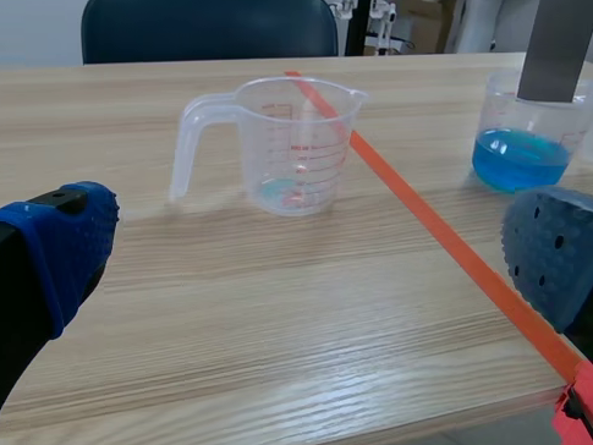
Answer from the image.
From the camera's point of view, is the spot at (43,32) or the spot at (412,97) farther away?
The spot at (43,32)

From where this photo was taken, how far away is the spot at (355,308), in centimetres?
About 30.0 centimetres

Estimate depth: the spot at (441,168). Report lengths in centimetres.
About 47.0 centimetres

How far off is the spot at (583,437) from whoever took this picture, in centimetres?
About 24.0 centimetres

